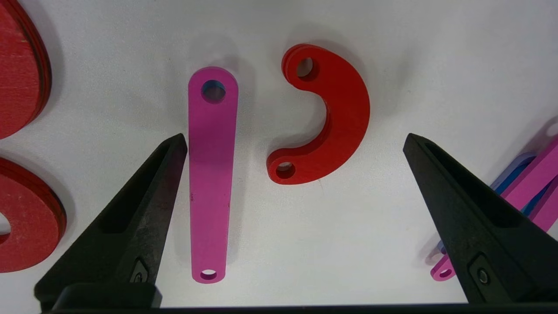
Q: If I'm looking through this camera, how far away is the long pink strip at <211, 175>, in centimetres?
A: Around 13.0 cm
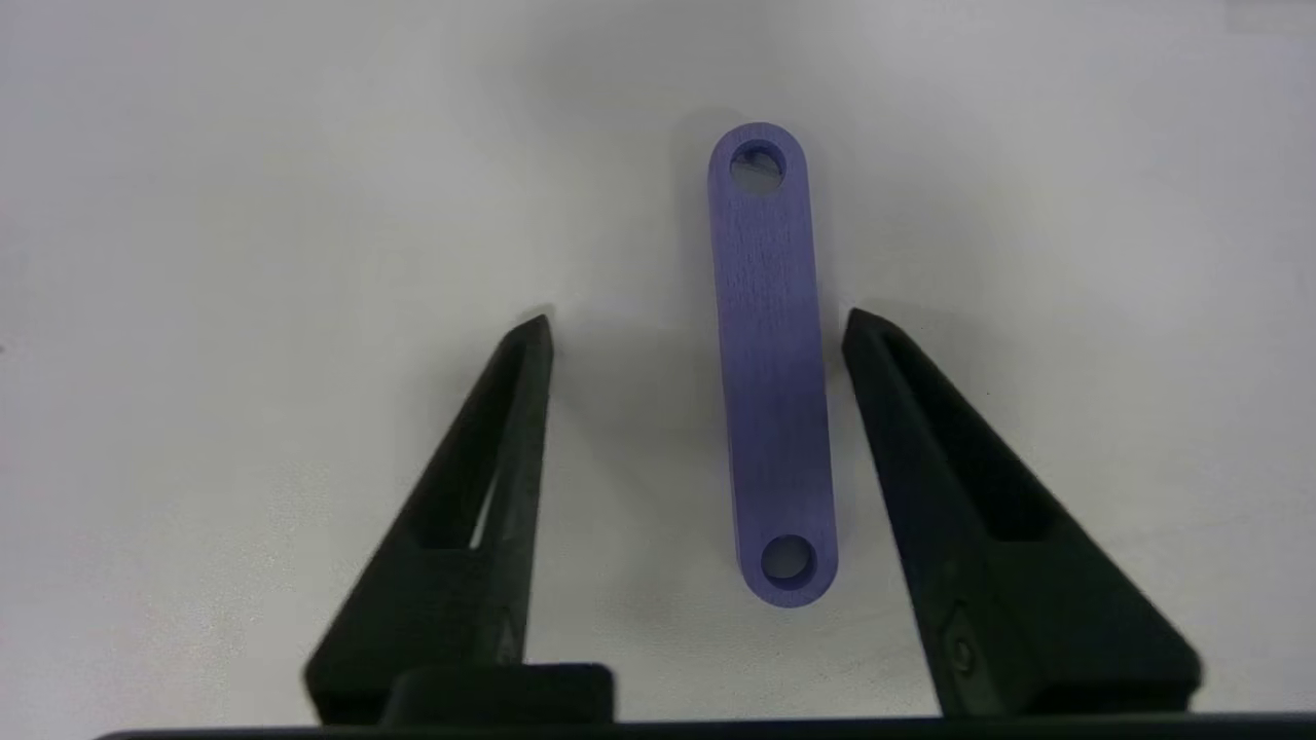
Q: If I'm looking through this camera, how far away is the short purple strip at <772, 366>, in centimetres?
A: Around 11.4 cm
